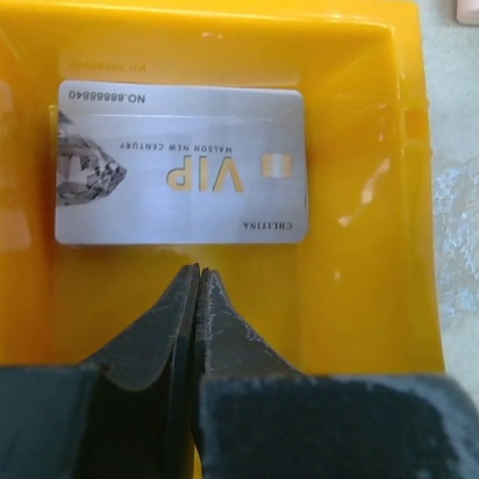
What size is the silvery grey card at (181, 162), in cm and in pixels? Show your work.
Actual size ~ 8.6 cm
Edges: (57, 162), (305, 162)
Size in pixels = 305 - 57 = 248 px
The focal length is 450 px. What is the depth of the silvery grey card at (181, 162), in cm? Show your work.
Distance from the camera = focal length * actual size / size in pixels = 450 * 8.6 / 248 = 15.6 cm
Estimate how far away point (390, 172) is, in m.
0.13
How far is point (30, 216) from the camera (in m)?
0.14
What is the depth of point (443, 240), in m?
0.21
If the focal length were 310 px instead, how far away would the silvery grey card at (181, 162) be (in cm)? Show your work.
Distance from the camera = focal length * actual size / size in pixels = 310 * 8.6 / 248 = 10.8 cm
